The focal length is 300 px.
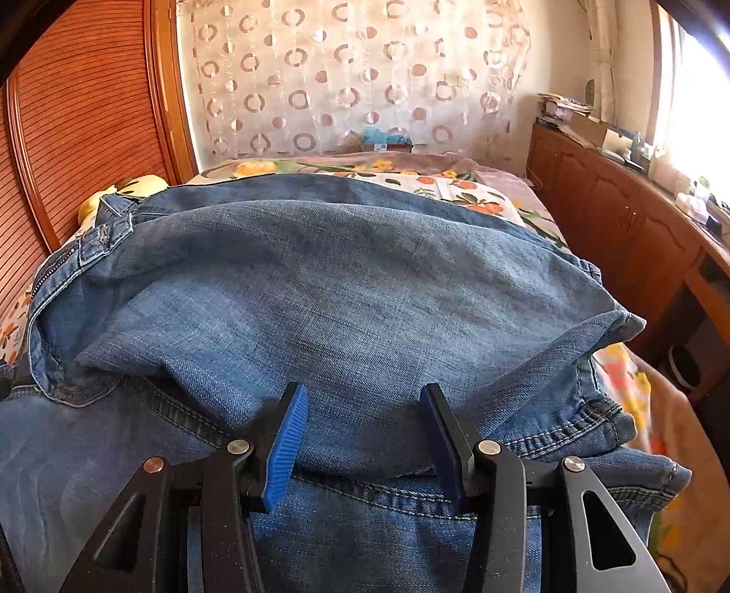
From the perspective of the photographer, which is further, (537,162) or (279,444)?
(537,162)

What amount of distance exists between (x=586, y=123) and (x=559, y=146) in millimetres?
246

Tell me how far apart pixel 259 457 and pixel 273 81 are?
217.3cm

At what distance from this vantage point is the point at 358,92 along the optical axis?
5.369 ft

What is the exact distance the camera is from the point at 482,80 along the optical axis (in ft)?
4.75

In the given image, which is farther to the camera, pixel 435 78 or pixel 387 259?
pixel 435 78

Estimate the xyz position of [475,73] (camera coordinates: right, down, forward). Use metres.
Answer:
(0.674, -1.386, 1.426)

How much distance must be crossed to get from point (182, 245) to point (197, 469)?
138 millimetres

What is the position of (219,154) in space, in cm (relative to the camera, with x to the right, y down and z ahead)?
(-107.0, -107.4, 192.5)

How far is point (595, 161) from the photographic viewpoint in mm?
1048

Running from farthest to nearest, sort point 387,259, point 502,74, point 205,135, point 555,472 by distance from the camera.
point 205,135 → point 502,74 → point 387,259 → point 555,472

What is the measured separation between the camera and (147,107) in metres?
0.83

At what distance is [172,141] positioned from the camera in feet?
3.48

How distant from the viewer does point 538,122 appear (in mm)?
1533

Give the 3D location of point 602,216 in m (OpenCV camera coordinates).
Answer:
(1.077, -0.387, 1.055)

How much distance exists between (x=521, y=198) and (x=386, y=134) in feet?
3.59

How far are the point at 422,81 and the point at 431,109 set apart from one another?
0.20m

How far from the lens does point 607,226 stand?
3.378 ft

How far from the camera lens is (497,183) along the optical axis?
1129 millimetres

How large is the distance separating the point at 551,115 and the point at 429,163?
1.08 metres

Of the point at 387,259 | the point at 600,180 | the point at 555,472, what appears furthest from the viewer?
the point at 600,180

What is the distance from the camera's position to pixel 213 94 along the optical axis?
1.61m

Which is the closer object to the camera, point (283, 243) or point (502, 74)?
point (283, 243)
